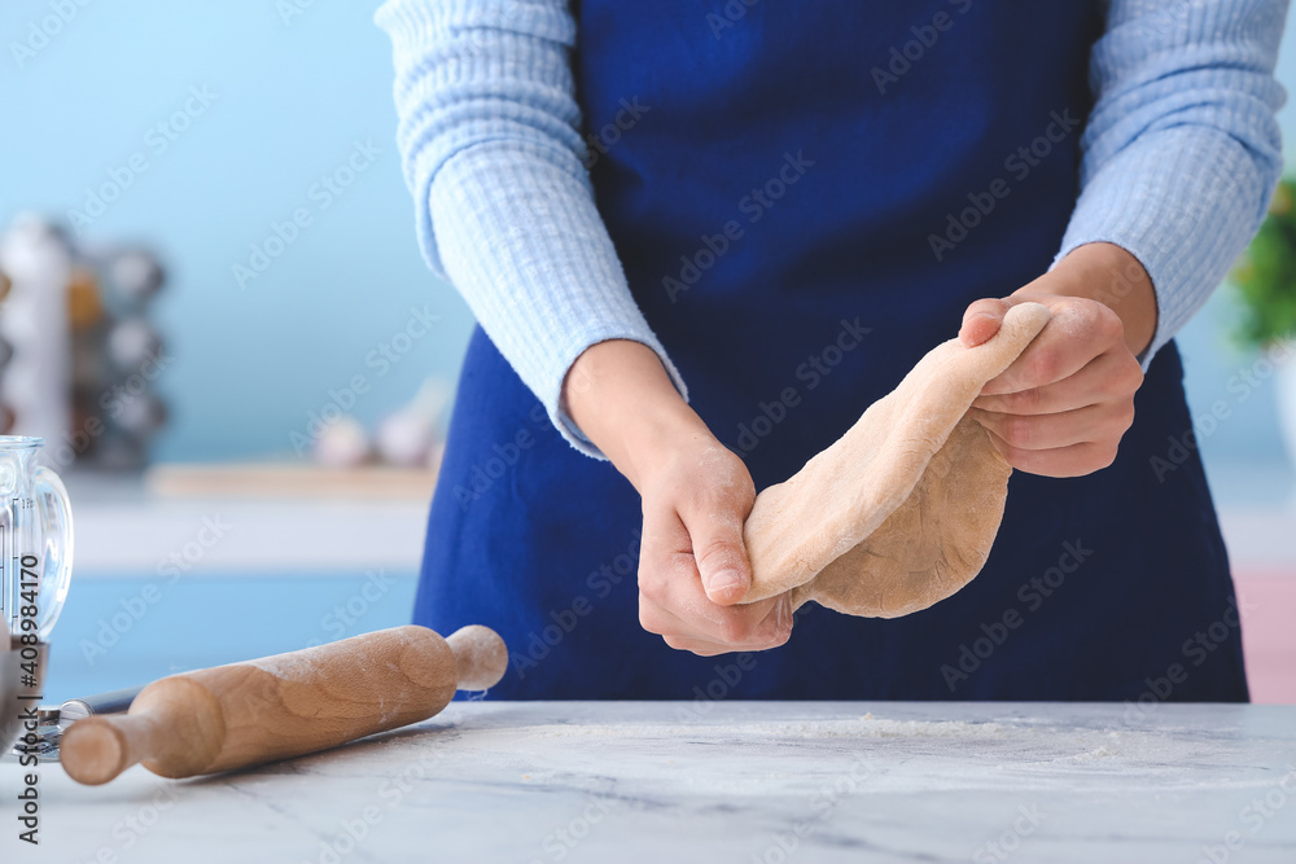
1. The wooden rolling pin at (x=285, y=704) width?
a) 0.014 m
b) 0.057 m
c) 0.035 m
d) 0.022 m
b
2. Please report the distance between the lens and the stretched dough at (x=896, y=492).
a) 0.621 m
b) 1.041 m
b
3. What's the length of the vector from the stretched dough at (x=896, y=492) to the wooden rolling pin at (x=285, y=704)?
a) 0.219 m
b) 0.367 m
b
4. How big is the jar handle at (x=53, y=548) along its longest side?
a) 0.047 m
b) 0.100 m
b
